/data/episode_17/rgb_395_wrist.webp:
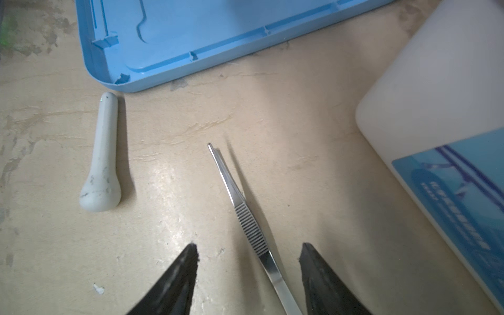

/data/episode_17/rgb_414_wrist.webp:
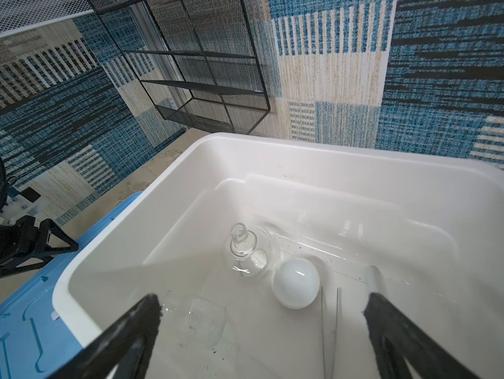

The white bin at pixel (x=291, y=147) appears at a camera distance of 26.7 cm.
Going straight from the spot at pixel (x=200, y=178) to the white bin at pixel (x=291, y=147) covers 14.7 cm.
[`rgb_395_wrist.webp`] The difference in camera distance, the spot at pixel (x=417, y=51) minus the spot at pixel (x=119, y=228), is -5.3 cm.
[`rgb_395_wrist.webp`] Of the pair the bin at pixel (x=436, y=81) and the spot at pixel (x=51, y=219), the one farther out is the spot at pixel (x=51, y=219).
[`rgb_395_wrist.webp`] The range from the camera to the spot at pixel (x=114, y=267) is 13.4 cm.
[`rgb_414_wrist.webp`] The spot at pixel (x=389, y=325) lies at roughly 7.6 cm from the camera.
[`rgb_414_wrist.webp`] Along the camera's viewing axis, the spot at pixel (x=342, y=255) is 31.5 cm out.
